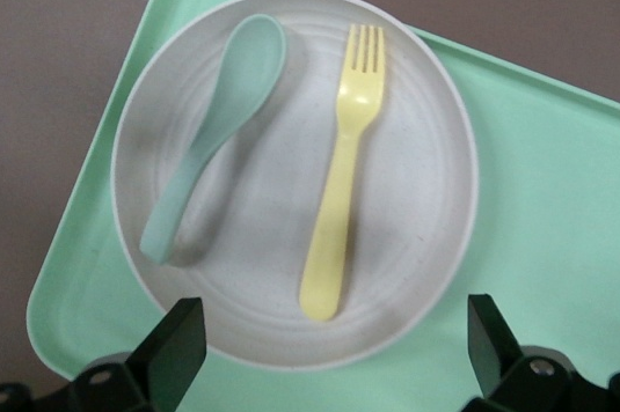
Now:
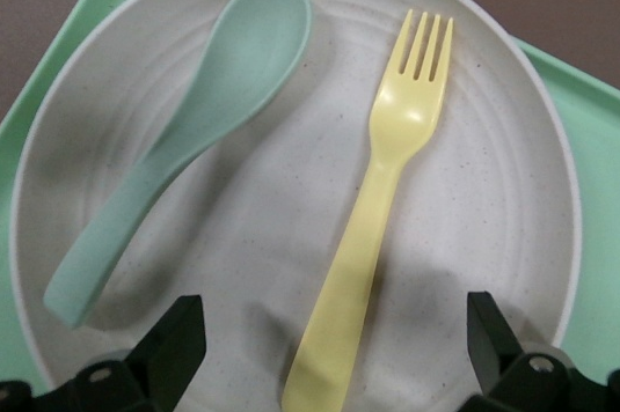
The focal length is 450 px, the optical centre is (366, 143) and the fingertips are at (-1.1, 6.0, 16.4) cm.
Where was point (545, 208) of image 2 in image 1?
[458, 152]
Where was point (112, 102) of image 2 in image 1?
[163, 114]
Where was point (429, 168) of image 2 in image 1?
[381, 133]
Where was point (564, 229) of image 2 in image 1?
[468, 165]
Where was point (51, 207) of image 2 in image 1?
[136, 181]
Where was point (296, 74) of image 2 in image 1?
[282, 79]
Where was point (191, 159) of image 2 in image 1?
[219, 146]
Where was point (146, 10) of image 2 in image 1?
[175, 50]
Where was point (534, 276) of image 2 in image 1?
[456, 200]
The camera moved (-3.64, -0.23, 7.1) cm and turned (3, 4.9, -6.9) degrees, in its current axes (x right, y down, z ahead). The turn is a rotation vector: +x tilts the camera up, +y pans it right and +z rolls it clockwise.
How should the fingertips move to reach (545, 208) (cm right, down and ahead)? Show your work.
In image 1: (458, 152)
Lens distortion: small
Corrected for the turn = (458, 152) rotated by (-3, -4.9, 6.9) degrees = (416, 184)
Disparity in x = 416 - 545 = -129 px
Pixels from centre = 416 - 366 = 50 px
Depth = (focal length * move right - pixels from centre * move ahead) / disparity = (450 * (-3.64) - 50 * 7.1) / (-129) = (-1638 - 355) / (-129) = -1993 / (-129) = 15.4 cm
Right of the camera = (x - centre x) * depth / focal length = (545 - 366) * 15.4 / 450 = 6.1 cm
Down from the camera = (y - centre y) * depth / focal length = (208 - 143) * 15.4 / 450 = 2.2 cm
From the fingertips = (right, down, depth) - fingertips = (6.1, 2.2, 15.4) - (-1.1, 6.0, 16.4) = (7.2, -3.8, -1.0) cm
Would the fingertips close on that exact spot? no
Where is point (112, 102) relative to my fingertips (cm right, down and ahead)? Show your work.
In image 1: (163, 114)
Lens distortion: small
Corrected for the turn = (163, 114) rotated by (-3, -4.9, 6.9) degrees = (119, 109)
Disparity in x = 119 - 112 = 7 px, too small to triangulate
Depth by eye: about 17.2 cm
Right of the camera = (x - centre x) * depth / focal length = (112 - 366) * 17.2 / 450 = -9.7 cm
Down from the camera = (y - centre y) * depth / focal length = (102 - 143) * 17.2 / 450 = -1.6 cm
From the fingertips = (right, down, depth) - fingertips = (-9.7, -1.6, 17.2) - (-1.1, 6.0, 16.4) = (-8.6, -7.6, 0.8) cm
Would the fingertips close on that exact spot? no
